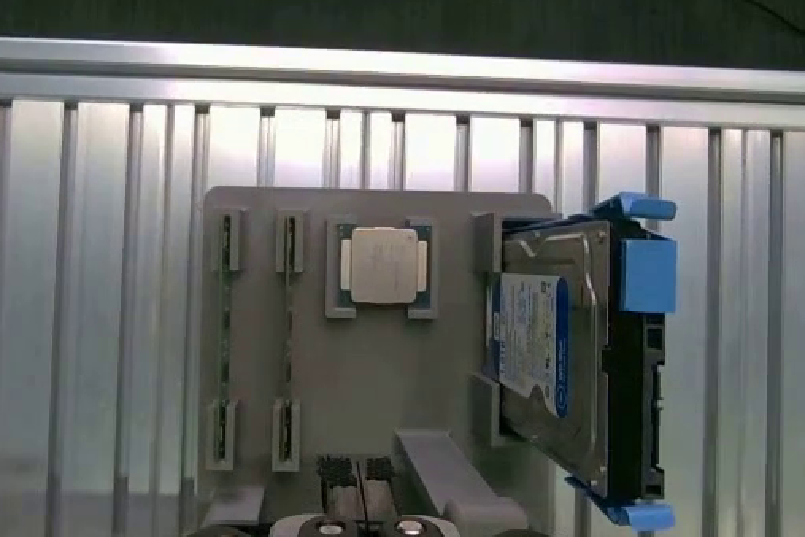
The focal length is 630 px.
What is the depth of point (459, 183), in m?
0.38
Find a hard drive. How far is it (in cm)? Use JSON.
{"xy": [540, 361], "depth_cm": 28.1}
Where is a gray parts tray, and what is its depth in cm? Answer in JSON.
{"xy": [359, 378], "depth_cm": 36.8}
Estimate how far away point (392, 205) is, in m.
0.37
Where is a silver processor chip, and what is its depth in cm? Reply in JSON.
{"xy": [383, 266], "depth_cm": 35.7}
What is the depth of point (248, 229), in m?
0.37
